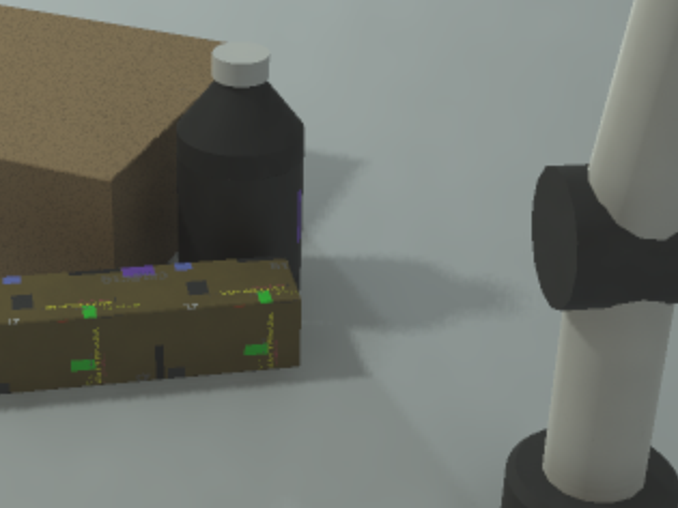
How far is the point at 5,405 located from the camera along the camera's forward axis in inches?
29.93

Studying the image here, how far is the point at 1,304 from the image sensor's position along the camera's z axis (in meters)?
0.762

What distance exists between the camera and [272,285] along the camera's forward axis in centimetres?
78.8

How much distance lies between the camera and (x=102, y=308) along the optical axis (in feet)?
2.502

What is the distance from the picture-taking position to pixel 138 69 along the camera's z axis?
0.913m

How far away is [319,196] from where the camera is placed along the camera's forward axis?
3.166 feet

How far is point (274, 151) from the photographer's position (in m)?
0.794
